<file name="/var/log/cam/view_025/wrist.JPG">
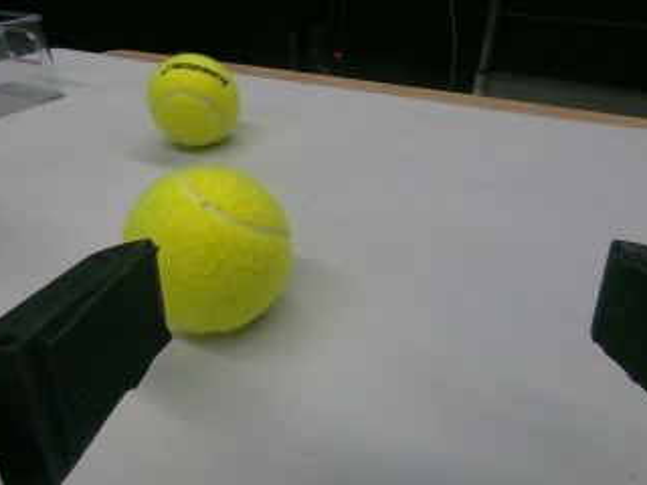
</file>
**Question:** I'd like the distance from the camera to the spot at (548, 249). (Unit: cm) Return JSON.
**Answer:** {"answer_cm": 23.1}

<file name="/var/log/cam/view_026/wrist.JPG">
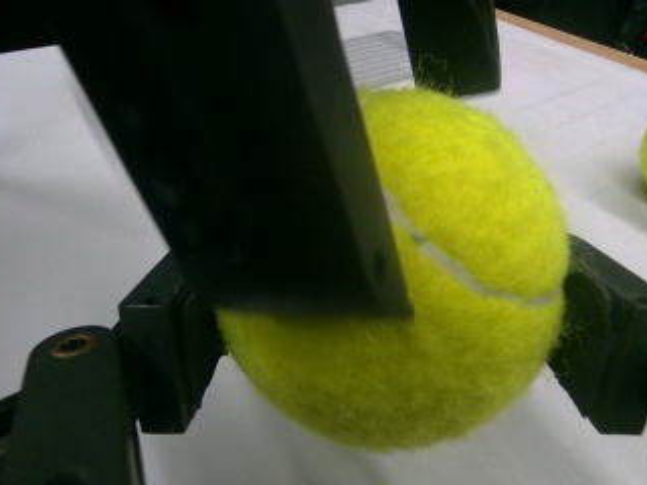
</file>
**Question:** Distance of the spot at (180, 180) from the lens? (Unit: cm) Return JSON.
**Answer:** {"answer_cm": 4.2}

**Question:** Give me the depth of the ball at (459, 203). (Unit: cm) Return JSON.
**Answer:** {"answer_cm": 4.9}

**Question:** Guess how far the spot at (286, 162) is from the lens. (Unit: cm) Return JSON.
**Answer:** {"answer_cm": 3.9}

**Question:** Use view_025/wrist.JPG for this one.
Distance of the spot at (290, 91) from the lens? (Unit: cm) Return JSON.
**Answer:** {"answer_cm": 44.9}

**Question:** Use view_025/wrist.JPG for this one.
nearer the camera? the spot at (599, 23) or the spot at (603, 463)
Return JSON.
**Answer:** {"answer": "spot at (603, 463)"}

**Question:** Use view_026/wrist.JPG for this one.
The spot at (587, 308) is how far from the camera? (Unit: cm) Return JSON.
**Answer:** {"answer_cm": 6.9}

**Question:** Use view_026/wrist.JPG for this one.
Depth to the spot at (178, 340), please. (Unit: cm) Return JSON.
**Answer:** {"answer_cm": 7.1}

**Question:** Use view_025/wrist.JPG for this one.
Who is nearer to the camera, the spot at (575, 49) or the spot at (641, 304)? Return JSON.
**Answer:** {"answer": "spot at (641, 304)"}

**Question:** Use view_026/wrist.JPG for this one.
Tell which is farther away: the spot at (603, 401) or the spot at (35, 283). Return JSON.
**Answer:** {"answer": "spot at (35, 283)"}

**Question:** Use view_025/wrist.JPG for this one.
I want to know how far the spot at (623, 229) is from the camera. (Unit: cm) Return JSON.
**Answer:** {"answer_cm": 24.4}

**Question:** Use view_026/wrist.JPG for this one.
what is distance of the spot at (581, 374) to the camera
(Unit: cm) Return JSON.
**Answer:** {"answer_cm": 7.3}

